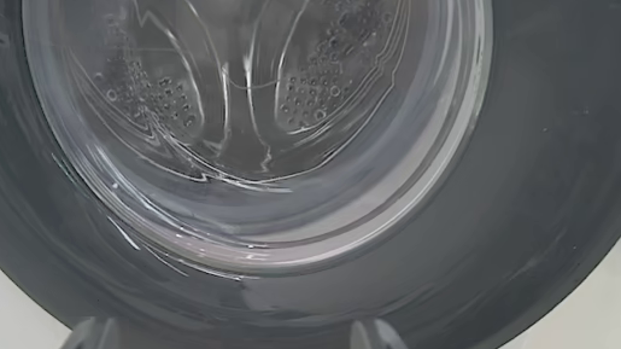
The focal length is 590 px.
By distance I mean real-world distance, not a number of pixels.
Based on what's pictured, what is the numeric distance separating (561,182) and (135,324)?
12.07 inches

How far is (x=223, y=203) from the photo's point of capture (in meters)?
0.486

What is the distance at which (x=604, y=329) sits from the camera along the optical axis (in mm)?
968

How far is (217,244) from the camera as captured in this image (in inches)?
18.20

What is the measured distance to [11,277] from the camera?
436mm

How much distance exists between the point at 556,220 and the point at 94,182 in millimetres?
331

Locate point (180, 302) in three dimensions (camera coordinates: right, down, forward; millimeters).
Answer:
(-99, 99, 441)

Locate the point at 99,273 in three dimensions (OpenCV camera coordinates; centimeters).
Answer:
(-16.2, 7.7, 44.0)

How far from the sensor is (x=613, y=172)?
33.0 centimetres

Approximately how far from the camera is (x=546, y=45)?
33.1 cm

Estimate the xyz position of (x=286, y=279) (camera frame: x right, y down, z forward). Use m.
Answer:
(-0.017, 0.078, 0.432)

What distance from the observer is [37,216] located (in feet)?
1.399

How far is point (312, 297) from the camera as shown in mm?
426

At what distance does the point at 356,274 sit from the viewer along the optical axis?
0.416 m
